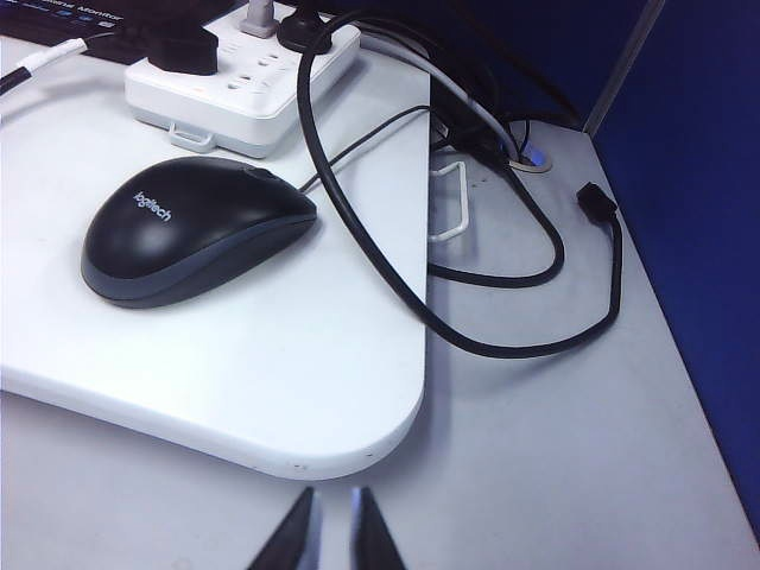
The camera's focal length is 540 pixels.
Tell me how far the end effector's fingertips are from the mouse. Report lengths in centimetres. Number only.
15.0

